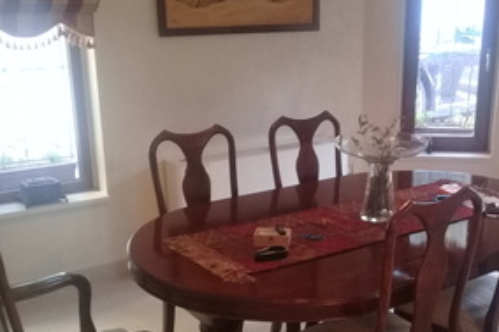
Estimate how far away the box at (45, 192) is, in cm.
371.5
